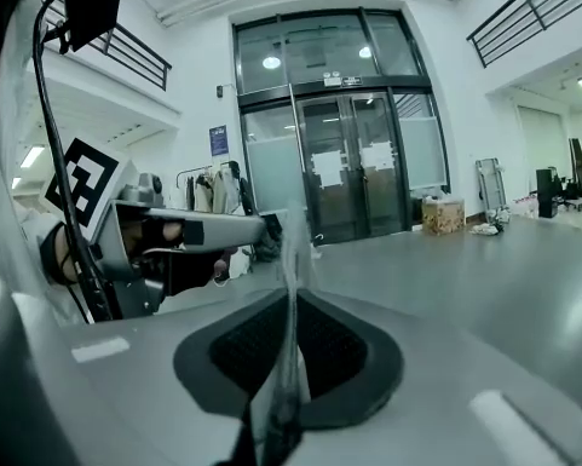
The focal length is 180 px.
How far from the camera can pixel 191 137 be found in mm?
2405

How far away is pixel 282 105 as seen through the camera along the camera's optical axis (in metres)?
2.474

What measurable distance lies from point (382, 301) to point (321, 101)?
284.9cm

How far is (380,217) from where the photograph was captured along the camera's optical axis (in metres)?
2.794

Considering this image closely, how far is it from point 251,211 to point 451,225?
3.048 meters

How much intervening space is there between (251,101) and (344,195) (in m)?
2.164

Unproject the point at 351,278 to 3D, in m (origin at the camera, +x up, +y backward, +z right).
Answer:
(-0.504, -1.904, 0.636)

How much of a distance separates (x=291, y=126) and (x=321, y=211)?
4.774 ft

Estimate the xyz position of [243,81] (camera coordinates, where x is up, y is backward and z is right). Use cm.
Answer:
(252.8, -239.7, -85.1)

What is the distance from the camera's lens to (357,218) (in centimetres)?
283.4

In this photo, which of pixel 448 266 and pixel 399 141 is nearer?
pixel 448 266

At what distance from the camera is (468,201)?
2261 millimetres

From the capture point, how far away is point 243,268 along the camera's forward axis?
8.097ft

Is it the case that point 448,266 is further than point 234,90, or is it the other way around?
point 234,90

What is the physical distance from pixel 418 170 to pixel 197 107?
3.798 meters

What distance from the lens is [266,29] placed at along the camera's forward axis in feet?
6.776

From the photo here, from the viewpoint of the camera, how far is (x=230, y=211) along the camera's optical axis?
2342 mm

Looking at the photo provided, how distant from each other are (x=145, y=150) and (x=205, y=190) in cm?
161.2

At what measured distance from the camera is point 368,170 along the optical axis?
2610 millimetres

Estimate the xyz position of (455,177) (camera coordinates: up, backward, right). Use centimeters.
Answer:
(80.7, -228.1, 274.7)
